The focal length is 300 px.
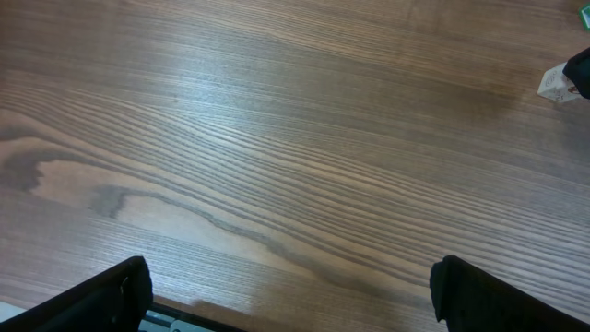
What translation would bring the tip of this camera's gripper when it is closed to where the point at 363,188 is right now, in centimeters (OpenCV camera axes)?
(8.2, -0.8, 26.3)

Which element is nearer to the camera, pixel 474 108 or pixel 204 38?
pixel 474 108

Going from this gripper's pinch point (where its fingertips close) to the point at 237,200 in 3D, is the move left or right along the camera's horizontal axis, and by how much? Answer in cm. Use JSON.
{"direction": "left", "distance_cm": 7.1}

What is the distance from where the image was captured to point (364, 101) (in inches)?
14.32

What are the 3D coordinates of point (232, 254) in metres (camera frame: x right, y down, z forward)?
(-0.077, 0.108, 0.367)

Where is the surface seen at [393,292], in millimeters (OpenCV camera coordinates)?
(114, 147, 348)

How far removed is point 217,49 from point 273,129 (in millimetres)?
128

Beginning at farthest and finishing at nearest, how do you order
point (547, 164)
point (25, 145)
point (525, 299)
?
1. point (25, 145)
2. point (547, 164)
3. point (525, 299)

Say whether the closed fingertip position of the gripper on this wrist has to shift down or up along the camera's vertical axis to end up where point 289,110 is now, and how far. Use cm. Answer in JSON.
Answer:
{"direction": "up", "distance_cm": 10.4}

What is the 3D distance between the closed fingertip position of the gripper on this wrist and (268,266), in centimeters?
28.2

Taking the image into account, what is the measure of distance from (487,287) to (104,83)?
18.06 inches

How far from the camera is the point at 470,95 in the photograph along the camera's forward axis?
35.4 centimetres

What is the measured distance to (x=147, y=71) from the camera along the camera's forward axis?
15.27 inches

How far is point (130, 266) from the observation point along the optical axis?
86 mm

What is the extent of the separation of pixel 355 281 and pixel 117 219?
0.308m

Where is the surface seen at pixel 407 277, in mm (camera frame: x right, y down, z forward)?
(130, 129, 348)

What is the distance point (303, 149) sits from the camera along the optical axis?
1.203ft

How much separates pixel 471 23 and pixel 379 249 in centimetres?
29.4

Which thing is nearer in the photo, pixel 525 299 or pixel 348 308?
pixel 525 299

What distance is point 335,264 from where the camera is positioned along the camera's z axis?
35.6cm

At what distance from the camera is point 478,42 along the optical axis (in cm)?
35.6

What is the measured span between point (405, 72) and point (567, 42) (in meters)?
0.189

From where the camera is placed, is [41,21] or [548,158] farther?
[41,21]

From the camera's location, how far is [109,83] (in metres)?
0.391

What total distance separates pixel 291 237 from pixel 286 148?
10.9 centimetres

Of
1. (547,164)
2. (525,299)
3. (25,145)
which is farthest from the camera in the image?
(25,145)

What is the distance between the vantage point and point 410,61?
362mm
